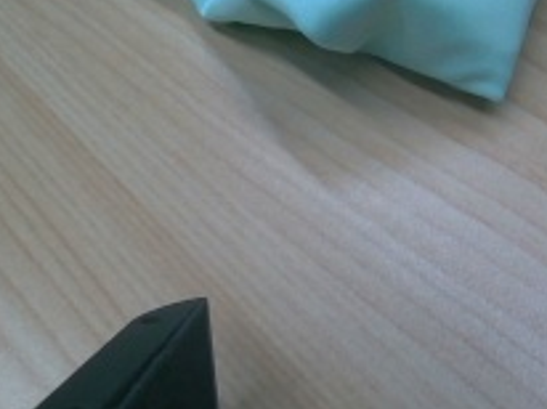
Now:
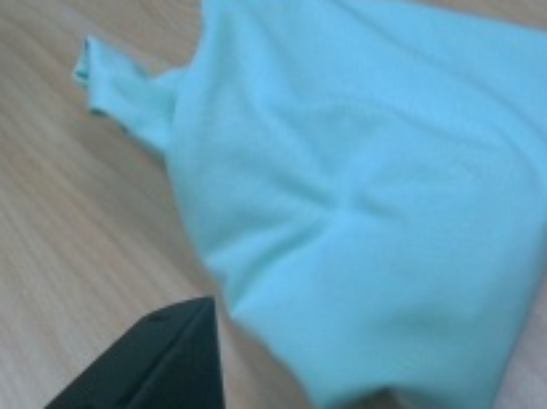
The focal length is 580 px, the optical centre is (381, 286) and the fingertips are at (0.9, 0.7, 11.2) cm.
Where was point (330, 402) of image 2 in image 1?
[324, 21]
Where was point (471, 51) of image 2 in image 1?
out of view
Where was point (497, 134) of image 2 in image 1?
out of view
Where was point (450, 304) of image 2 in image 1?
out of view
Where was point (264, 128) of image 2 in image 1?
out of view
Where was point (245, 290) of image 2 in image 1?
out of view
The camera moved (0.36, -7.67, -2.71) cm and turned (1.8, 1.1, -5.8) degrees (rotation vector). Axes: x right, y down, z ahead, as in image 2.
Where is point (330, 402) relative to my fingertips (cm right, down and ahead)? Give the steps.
Same point in image 1: (324, 21)
Lens distortion: small
Corrected for the turn = (324, 21) rotated by (-1.8, -1.1, 5.8) degrees = (339, 37)
Disparity in y = 37 - 402 = -365 px
Pixels from centre = 37 - 286 = -249 px
Depth = (focal length · move down - pixels from centre · move ahead) / disparity = (580 · (-7.67) - (-249) · (-2.71)) / (-365) = (-4448.6 - 674.79) / (-365) = -5123.39 / (-365) = 14.0 cm
Right of the camera = (x - centre x) · depth / focal length = (330 - 381) · 14.0 / 580 = -1.2 cm
Down from the camera = (y - centre y) · depth / focal length = (402 - 286) · 14.0 / 580 = 2.8 cm
Offset = (right, down, depth) - fingertips = (-1.2, 2.8, 14.0) - (0.9, 0.7, 11.2) = (-2.1, 2.1, 2.8) cm
Would closing now pinch that exact spot? no
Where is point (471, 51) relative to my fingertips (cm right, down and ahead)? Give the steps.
Same point in image 1: out of view, so can't triangulate
Estimated depth ≈ 22.3 cm
Right of the camera = (x - centre x) · depth / focal length = (471 - 381) · 22.3 / 580 = 3.5 cm
Down from the camera = (y - centre y) · depth / focal length = (51 - 286) · 22.3 / 580 = -9.0 cm
Offset = (right, down, depth) - fingertips = (3.5, -9.0, 22.3) - (0.9, 0.7, 11.2) = (2.6, -9.7, 11.1) cm
Would closing now pinch that exact spot? no
